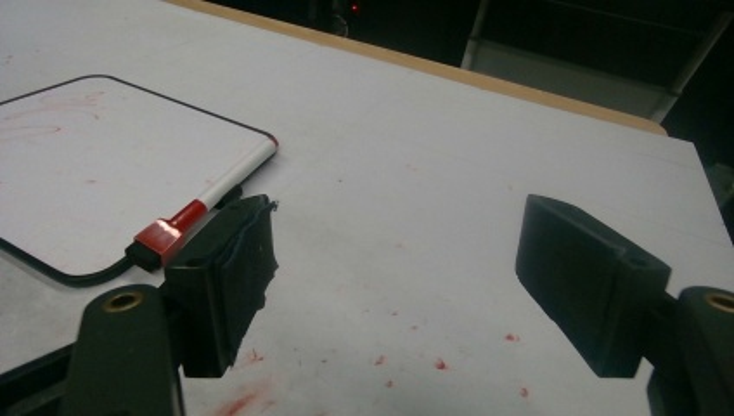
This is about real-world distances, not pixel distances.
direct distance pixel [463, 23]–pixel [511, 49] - 22.8cm
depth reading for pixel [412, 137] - 31.3cm
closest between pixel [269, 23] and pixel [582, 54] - pixel [269, 23]
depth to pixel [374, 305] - 18.6cm
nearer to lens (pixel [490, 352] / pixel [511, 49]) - pixel [490, 352]
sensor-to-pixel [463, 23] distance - 155.9cm
